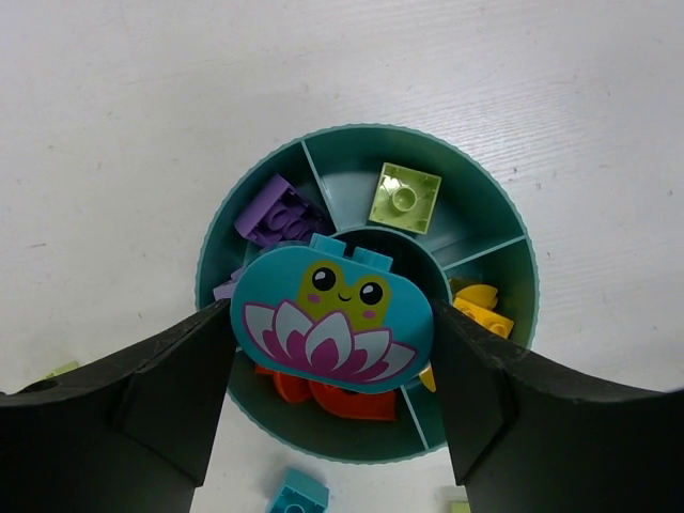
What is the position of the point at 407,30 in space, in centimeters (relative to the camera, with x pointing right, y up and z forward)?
(4.0, 14.7, 26.4)

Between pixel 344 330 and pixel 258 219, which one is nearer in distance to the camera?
pixel 344 330

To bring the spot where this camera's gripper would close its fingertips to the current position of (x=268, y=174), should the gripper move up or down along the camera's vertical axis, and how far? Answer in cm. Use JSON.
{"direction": "up", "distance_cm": 5.6}

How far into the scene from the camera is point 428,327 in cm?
12.9

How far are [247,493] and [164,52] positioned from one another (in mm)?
298

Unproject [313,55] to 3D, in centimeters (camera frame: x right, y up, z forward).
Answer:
(-2.0, 13.2, 26.5)

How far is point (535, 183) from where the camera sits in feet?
0.881

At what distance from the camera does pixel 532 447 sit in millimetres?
65

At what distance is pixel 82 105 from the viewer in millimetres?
270

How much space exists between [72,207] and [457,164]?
0.811 feet

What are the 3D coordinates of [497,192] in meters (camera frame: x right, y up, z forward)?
(0.065, 0.030, 0.178)

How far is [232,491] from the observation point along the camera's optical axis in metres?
0.285

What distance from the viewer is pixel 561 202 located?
269mm

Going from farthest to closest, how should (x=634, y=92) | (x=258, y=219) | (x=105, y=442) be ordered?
(x=634, y=92), (x=258, y=219), (x=105, y=442)

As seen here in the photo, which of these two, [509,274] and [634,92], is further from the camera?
[634,92]

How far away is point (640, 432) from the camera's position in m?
0.045

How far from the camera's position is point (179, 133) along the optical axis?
27.0cm

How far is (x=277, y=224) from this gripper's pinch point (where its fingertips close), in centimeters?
6.9

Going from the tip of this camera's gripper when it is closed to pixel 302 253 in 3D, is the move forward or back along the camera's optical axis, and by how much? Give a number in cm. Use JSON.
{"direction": "back", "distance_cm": 2.8}

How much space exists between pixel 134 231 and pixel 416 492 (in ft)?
0.848

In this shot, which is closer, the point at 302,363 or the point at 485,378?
the point at 485,378

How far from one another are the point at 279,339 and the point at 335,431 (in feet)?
0.316

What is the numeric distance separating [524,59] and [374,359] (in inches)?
9.13

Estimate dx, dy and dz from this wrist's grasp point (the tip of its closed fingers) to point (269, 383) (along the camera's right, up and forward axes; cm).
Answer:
(-3.4, -4.7, 6.9)

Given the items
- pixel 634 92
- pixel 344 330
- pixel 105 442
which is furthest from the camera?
pixel 634 92

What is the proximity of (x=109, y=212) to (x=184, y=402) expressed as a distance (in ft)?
0.709

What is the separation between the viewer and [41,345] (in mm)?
280
